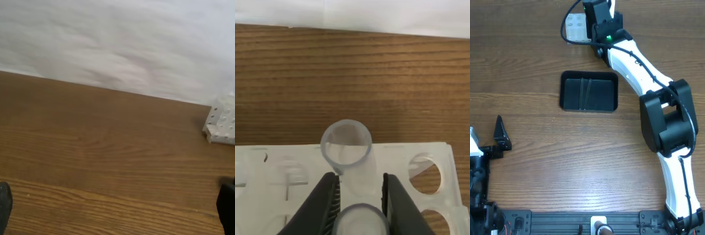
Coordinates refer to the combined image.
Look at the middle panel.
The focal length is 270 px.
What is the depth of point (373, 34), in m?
0.278
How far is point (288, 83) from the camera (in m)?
0.241
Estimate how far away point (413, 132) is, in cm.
23.4
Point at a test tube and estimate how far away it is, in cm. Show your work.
Location: (361, 231)
Edges: (333, 228), (388, 228)
Span in the image = 388 - 333 = 55 px
Actual span: about 1.6 cm
Distance from the camera = focal length * actual span / span in the image = 270 * 1.6 / 55 = 7.9 cm
